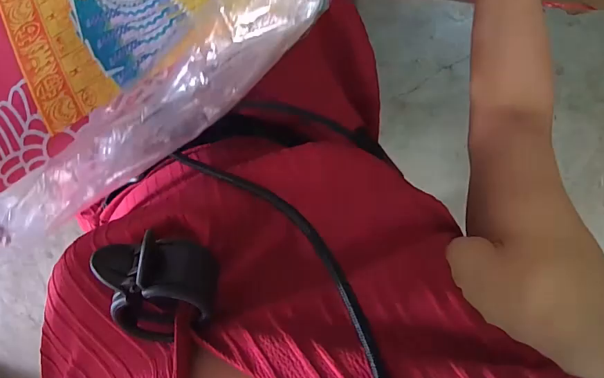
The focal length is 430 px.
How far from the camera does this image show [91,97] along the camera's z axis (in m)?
0.281

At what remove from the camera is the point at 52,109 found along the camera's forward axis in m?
0.276

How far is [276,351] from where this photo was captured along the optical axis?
0.168 m

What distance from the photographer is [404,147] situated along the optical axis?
84.8cm

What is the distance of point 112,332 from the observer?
19.5 cm

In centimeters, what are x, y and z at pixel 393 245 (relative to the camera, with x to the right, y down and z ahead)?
(4.5, 2.8, 20.6)

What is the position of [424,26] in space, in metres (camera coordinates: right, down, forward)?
(0.220, -0.290, 0.704)

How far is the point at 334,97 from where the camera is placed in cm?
43.0

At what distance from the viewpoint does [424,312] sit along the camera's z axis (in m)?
0.179

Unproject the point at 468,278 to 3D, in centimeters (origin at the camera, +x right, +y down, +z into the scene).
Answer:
(8.3, 4.8, 20.4)

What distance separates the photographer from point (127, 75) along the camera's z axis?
0.282m

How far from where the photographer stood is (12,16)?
25.4 cm
